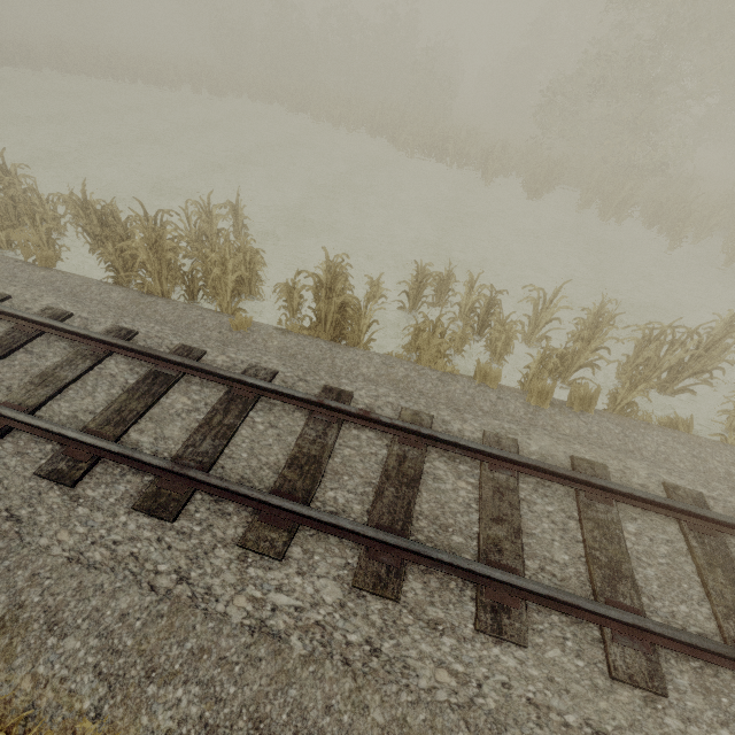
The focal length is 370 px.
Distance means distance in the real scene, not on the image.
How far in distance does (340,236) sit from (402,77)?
92.1ft

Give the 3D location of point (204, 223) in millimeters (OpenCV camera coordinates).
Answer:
(-4111, -3646, 9297)

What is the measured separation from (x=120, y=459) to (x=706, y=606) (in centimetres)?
660

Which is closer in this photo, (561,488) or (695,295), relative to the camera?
(561,488)

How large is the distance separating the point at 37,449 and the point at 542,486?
6162 mm

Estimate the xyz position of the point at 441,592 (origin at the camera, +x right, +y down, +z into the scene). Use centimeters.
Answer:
(74, 225, 368)

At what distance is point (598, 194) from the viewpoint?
18609mm

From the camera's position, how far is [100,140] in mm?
17891

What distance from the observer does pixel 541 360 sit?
6512 mm

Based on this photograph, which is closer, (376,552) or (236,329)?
(376,552)

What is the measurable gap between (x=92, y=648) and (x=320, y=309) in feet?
17.3

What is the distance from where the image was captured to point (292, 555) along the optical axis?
377 centimetres

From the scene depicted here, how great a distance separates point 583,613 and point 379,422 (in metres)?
2.92

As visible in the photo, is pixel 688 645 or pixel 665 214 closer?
pixel 688 645

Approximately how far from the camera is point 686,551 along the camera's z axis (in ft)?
14.2

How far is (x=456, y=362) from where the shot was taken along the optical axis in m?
7.88

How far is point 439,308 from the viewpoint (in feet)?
30.8

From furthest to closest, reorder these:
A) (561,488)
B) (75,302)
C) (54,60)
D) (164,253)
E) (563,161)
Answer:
(54,60) > (563,161) > (164,253) > (75,302) > (561,488)

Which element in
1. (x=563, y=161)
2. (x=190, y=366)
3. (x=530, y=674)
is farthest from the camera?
(x=563, y=161)

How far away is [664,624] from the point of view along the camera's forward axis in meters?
3.49

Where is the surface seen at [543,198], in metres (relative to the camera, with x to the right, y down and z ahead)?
(8.86, -8.51, 18.47)

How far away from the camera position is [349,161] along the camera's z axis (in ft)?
67.4
